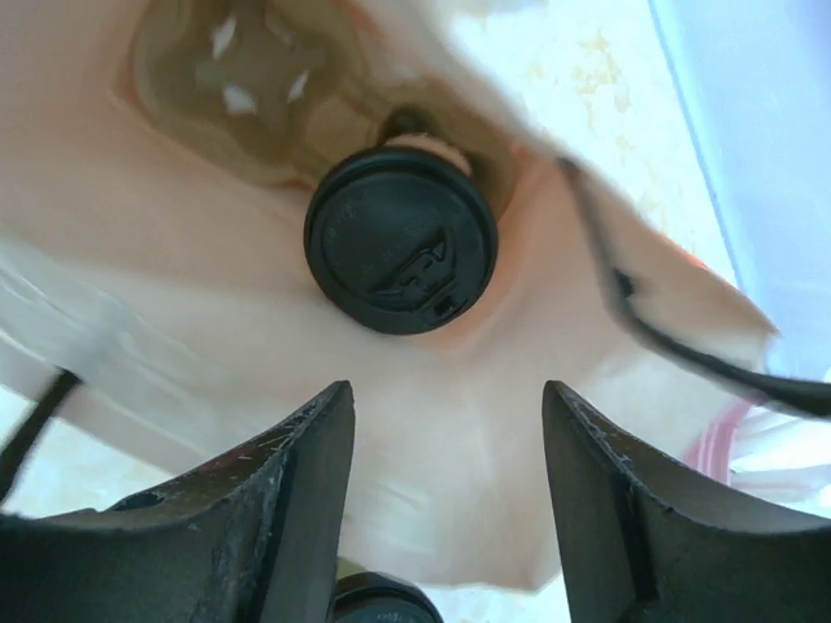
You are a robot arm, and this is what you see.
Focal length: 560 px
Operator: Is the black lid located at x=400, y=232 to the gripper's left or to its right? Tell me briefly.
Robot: From what I can see, left.
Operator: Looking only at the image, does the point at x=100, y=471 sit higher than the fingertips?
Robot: No.
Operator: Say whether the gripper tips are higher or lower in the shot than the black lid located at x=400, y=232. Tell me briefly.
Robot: In the shot, the gripper tips appear lower than the black lid located at x=400, y=232.
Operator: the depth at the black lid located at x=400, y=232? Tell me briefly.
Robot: About 9.5 in from the camera.
